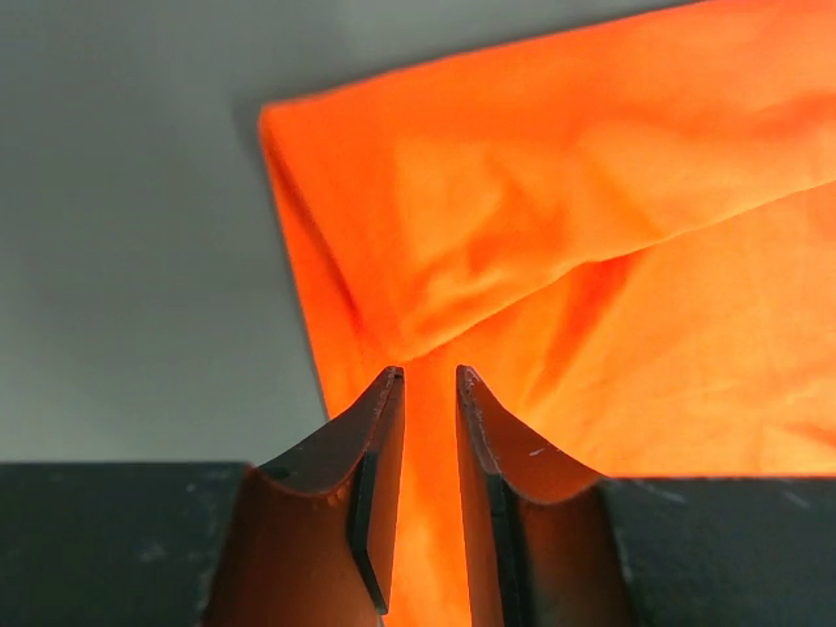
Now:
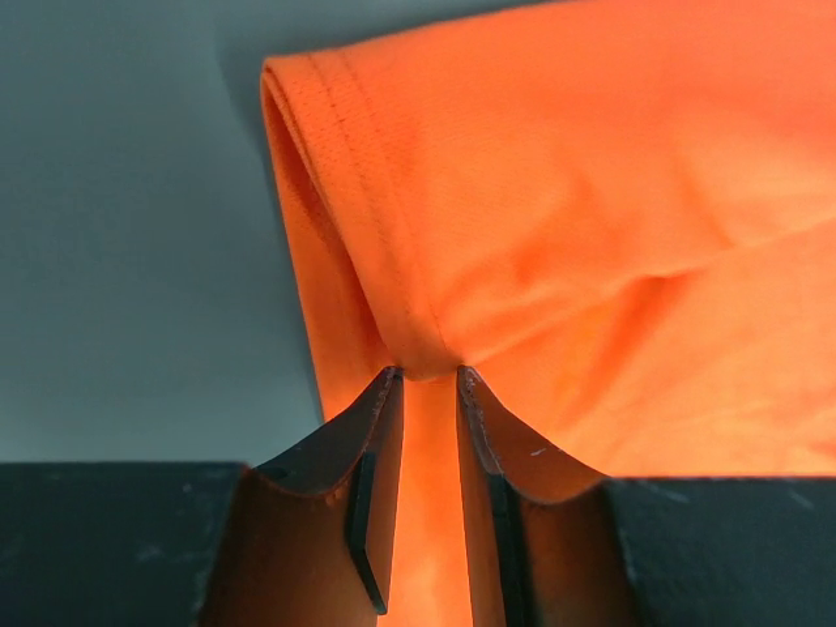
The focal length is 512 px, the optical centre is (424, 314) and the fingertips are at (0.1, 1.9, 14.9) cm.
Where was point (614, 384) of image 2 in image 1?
[578, 363]
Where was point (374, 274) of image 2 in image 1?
[354, 271]
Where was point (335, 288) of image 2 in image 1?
[326, 284]
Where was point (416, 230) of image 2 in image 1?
[382, 229]
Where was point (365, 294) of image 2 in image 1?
[348, 288]
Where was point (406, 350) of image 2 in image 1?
[387, 335]
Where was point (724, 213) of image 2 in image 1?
[647, 208]
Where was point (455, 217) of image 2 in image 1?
[413, 218]
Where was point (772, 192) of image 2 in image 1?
[689, 191]
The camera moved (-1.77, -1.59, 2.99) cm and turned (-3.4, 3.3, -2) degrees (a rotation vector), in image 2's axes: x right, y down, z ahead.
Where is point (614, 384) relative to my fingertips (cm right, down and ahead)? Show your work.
In image 1: (578, 363)
Lens distortion: small
Corrected for the turn = (578, 363) rotated by (3.4, -3.3, 2) degrees = (545, 337)
Disparity in x = 545 - 614 = -69 px
Pixels from centre = 545 - 424 = 121 px
Depth = (focal length × move right - pixels from centre × move ahead) / disparity = (512 × (-1.77) - 121 × 2.99) / (-69) = (-906.24 - 361.79) / (-69) = -1268.03 / (-69) = 18.4 cm
Right of the camera = (x - centre x) × depth / focal length = (614 - 424) × 18.4 / 512 = 6.8 cm
Down from the camera = (y - centre y) × depth / focal length = (384 - 314) × 18.4 / 512 = 2.5 cm
Offset = (right, down, depth) - fingertips = (6.8, 2.5, 18.4) - (0.1, 1.9, 14.9) = (6.7, 0.6, 3.5) cm
Between the fingers? no
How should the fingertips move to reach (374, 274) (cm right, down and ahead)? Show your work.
In image 1: (354, 271)
Lens distortion: small
Corrected for the turn = (354, 271) rotated by (3.4, -3.3, 2) degrees = (325, 237)
Disparity in x = 325 - 374 = -49 px
Pixels from centre = 325 - 424 = -99 px
Depth = (focal length × move right - pixels from centre × move ahead) / disparity = (512 × (-1.77) - (-99) × 2.99) / (-49) = (-906.24 - (-296.01)) / (-49) = -610.23 / (-49) = 12.5 cm
Right of the camera = (x - centre x) × depth / focal length = (374 - 424) × 12.5 / 512 = -1.2 cm
Down from the camera = (y - centre y) × depth / focal length = (274 - 314) × 12.5 / 512 = -1.0 cm
Offset = (right, down, depth) - fingertips = (-1.2, -1.0, 12.5) - (0.1, 1.9, 14.9) = (-1.3, -2.9, -2.4) cm
Between the fingers? no
